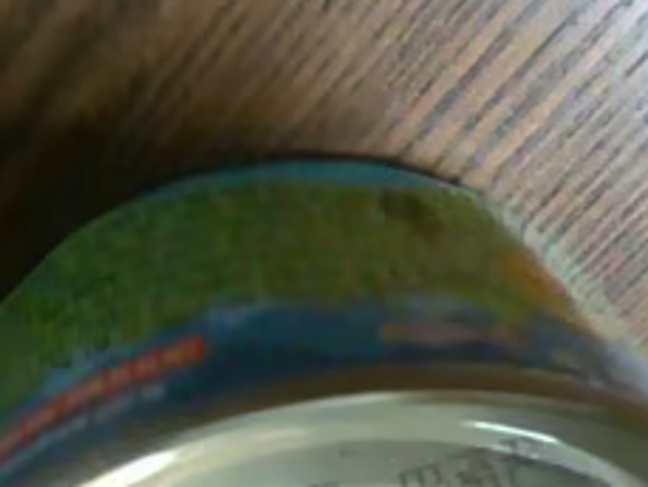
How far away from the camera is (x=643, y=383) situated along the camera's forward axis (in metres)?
0.067

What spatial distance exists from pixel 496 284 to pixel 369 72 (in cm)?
2.2

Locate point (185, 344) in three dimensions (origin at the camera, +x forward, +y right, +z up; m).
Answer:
(0.061, -0.009, -0.007)

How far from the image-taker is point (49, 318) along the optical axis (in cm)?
7.0

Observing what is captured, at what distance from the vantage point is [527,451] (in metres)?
0.064

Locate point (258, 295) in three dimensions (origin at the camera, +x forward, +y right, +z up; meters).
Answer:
(0.064, -0.005, -0.004)

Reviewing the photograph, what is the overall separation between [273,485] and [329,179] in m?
0.028

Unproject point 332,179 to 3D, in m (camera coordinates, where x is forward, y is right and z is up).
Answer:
(0.081, 0.000, 0.006)

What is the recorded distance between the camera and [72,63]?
0.075 metres

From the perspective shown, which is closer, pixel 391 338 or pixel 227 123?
pixel 391 338

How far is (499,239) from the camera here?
3.16 inches

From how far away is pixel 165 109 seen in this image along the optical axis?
0.079 meters

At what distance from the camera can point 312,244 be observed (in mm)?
70

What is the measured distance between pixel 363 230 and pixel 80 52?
0.028 m

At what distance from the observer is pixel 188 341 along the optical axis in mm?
61

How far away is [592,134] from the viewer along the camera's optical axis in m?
0.088

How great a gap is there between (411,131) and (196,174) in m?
0.020
